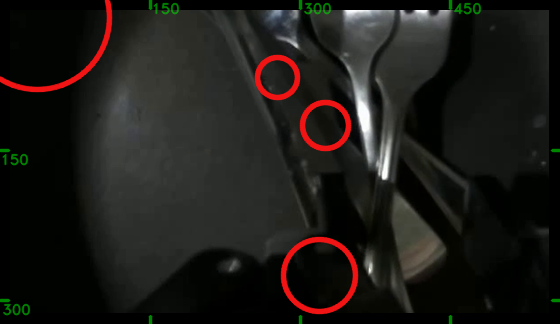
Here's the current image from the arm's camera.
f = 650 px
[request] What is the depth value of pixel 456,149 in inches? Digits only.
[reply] 7.5
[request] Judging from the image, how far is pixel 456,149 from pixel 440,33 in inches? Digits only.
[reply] 1.5
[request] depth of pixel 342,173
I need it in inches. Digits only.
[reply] 6.6
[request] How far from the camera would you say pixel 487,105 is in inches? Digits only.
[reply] 7.3
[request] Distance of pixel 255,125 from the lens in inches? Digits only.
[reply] 7.6
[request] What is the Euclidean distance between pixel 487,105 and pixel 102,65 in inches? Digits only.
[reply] 4.4
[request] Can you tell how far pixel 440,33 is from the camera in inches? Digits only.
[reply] 6.7
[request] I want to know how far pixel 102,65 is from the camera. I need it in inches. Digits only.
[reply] 7.6
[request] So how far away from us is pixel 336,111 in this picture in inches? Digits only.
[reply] 7.1
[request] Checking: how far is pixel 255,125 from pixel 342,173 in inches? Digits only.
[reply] 1.5
